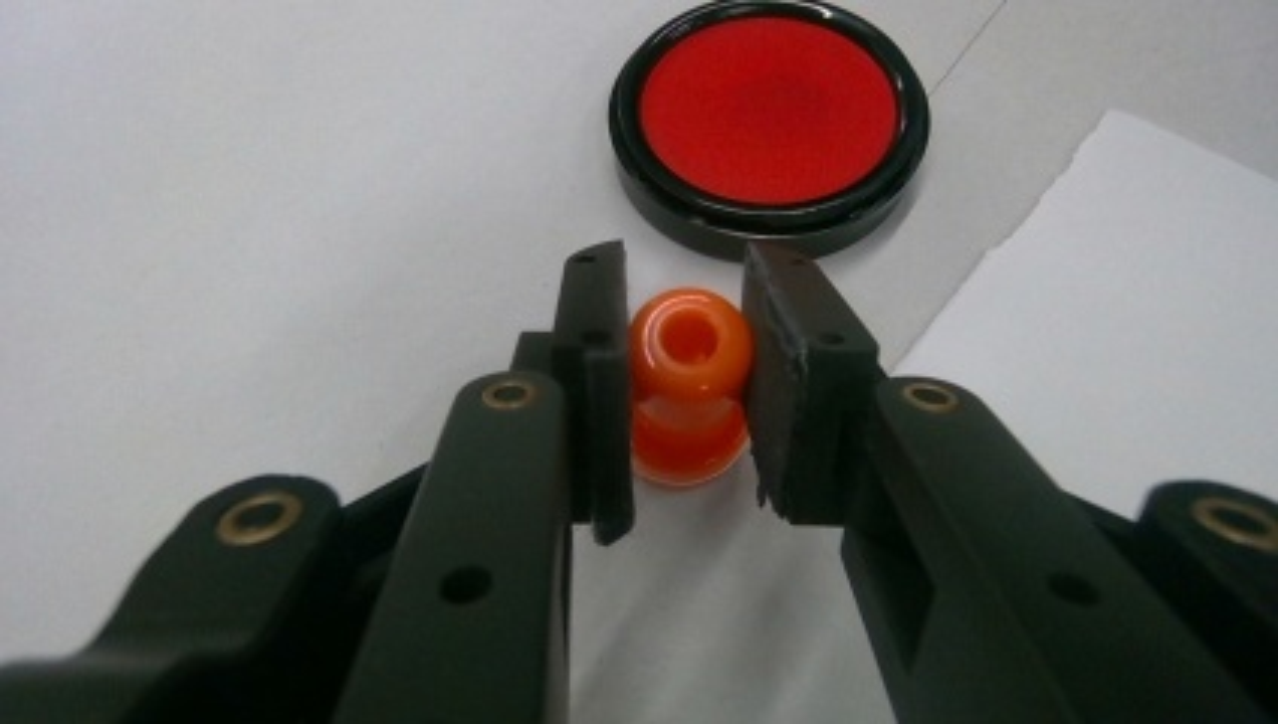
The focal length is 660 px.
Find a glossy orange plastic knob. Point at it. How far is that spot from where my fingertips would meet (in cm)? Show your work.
Where the fingertips would meet: pixel (668, 333), depth ≈ 10.8 cm
Glossy orange plastic knob: pixel (688, 330), depth ≈ 10.4 cm
Forward = object depth - fingertip depth = 10.4 - 10.8 = -0.4 cm
Right of the fingertips ≈ 0.3 cm
Down from the fingertips ≈ 0.0 cm
Straight-line distance = sqrt(forward^2 + right^2 + down^2) = sqrt((-0.4)^2 + 0.3^2 + 0.0^2) = 0.5 cm
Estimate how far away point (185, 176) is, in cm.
15.8
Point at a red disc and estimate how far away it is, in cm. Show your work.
Position in the image: (770, 98)
Edge pixels: (640, 111), (896, 111)
Apparent size = 896 - 640 = 256 px
Actual size ≈ 5.4 cm
Distance from the camera = focal length * actual size / apparent size = 660 * 5.4 / 256 = 13.9 cm
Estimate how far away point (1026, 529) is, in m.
0.06
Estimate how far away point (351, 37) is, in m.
0.18
